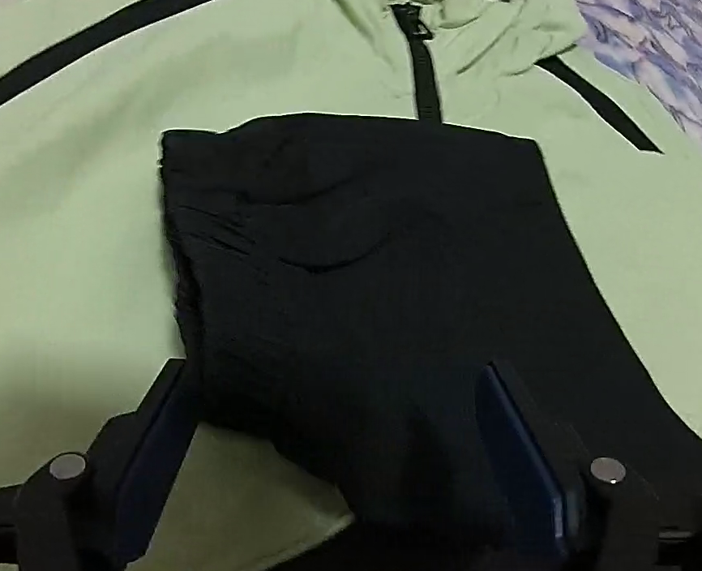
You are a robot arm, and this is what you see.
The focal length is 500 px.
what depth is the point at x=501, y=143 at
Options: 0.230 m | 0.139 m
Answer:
0.230 m
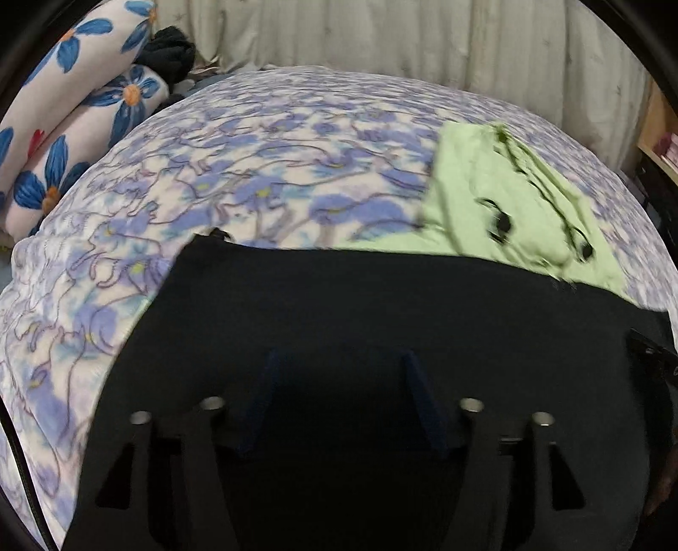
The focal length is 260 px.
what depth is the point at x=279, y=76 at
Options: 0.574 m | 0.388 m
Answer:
0.574 m
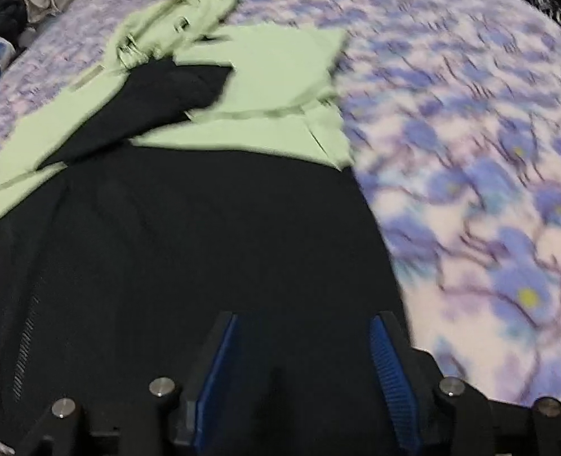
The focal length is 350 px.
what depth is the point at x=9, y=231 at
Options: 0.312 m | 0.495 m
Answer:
0.312 m
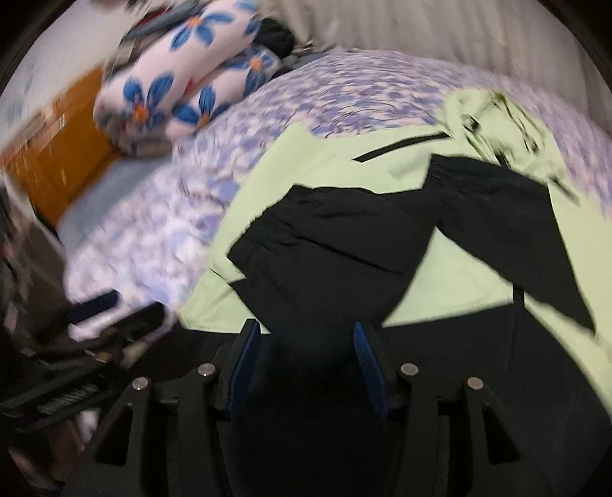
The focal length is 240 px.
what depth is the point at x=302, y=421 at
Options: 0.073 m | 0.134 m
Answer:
0.134 m
